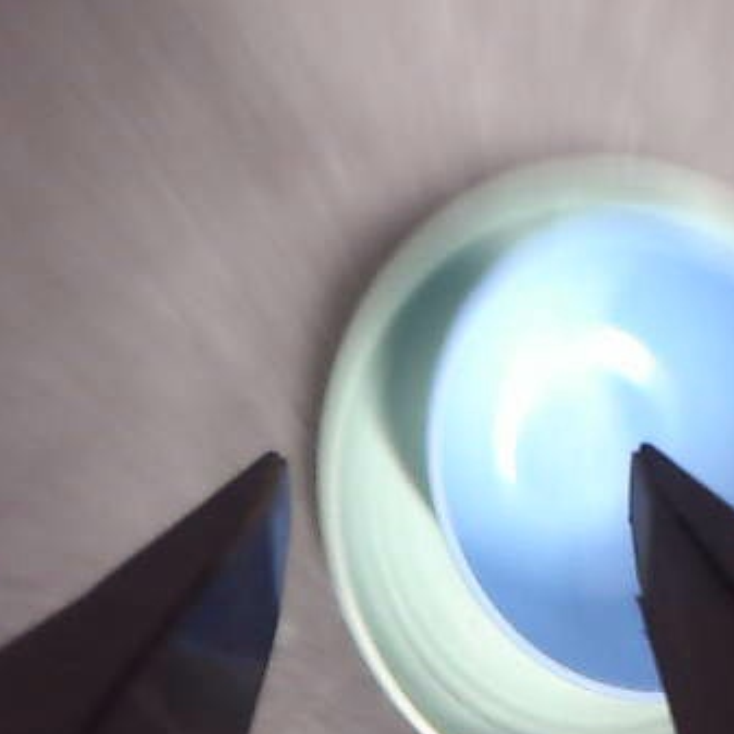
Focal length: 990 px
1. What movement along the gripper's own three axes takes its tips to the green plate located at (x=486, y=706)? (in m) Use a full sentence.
My fingers reach the green plate once I move 0.006 m to the right, 0.173 m down and 0.134 m forward.
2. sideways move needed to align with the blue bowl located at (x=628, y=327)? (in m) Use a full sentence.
In the left-right direction, the blue bowl is displaced from the claw by 0.058 m to the right.
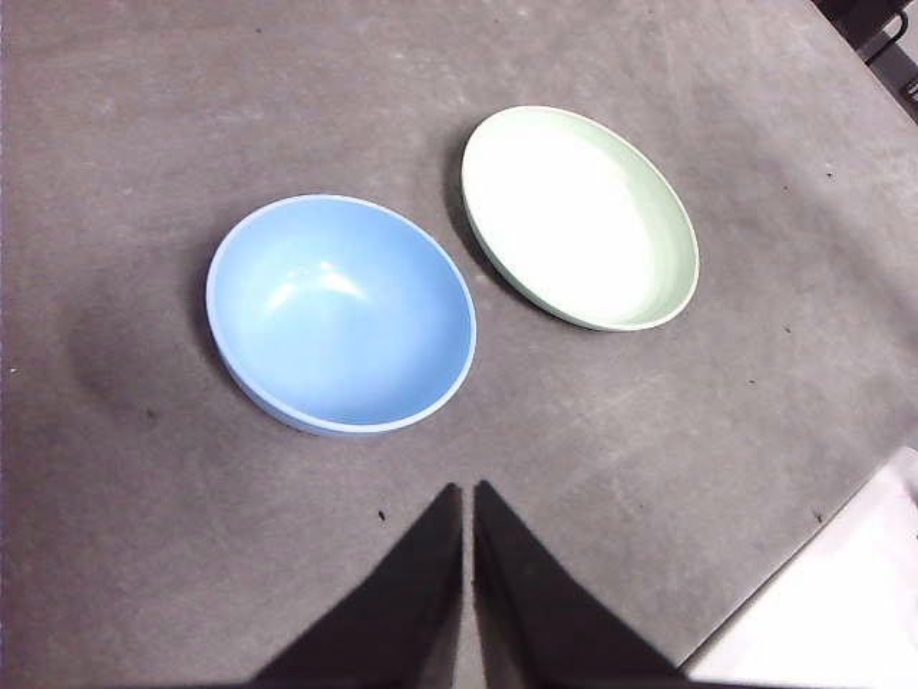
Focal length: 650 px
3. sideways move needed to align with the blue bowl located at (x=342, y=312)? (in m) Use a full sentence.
In the left-right direction, the blue bowl is displaced from the claw by 0.075 m to the left.
